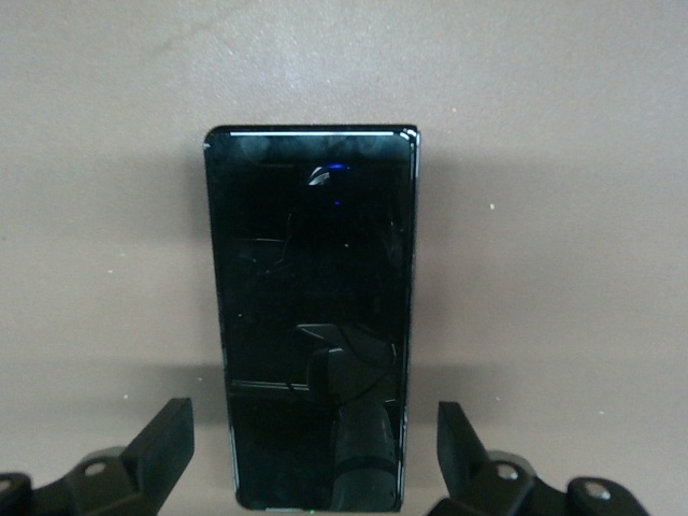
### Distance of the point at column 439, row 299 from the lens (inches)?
6.4 inches

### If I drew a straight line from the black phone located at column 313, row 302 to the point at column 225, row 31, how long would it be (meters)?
0.096 meters

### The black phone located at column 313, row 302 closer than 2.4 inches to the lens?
no

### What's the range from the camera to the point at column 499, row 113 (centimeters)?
14.2 centimeters

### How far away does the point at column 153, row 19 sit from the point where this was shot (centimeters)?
13.3 centimeters

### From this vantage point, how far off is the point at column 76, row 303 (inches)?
6.4 inches

